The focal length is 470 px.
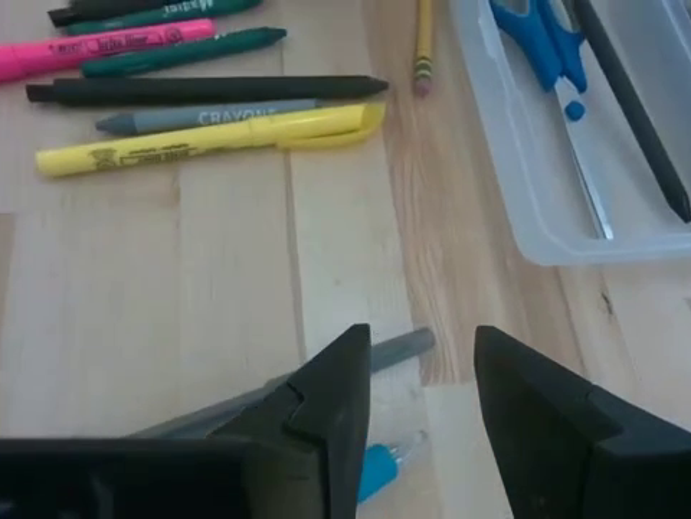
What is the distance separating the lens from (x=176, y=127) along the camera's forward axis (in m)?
0.193

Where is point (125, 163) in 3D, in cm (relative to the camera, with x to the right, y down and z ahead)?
(-8.2, -3.6, 18.1)

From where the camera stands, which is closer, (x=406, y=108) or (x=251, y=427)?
(x=251, y=427)

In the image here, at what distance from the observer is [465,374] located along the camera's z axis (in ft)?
0.606

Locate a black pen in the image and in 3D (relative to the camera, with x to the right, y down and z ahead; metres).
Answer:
[631,108], at (0.157, -0.083, 0.245)

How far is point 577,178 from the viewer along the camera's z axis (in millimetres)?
237

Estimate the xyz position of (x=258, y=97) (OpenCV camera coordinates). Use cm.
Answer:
(-3.8, -7.1, 20.9)

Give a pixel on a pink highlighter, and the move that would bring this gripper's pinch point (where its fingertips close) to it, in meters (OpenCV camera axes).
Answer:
(55, 61), offset (-0.130, -0.096, 0.080)

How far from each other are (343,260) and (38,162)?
11.4 centimetres

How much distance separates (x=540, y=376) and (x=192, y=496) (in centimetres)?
5.8

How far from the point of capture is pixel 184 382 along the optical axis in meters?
0.161

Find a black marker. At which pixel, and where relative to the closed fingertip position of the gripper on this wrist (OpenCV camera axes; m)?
(206,90), offset (-0.077, -0.090, 0.093)

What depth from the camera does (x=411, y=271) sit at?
0.196m

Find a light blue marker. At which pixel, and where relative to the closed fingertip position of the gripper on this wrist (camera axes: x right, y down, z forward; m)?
(382, 469), offset (-0.007, 0.051, 0.049)

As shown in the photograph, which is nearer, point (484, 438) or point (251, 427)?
point (251, 427)

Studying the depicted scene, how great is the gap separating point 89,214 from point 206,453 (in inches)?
6.43

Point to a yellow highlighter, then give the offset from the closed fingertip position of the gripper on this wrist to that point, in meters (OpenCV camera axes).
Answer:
(213,140), offset (-0.071, -0.066, 0.082)

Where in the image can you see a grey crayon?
(393, 348)

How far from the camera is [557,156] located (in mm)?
238

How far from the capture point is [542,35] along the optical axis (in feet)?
0.824

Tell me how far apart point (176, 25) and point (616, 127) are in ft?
0.760

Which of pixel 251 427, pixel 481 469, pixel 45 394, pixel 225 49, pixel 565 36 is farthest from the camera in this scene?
pixel 565 36

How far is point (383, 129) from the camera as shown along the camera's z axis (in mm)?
221
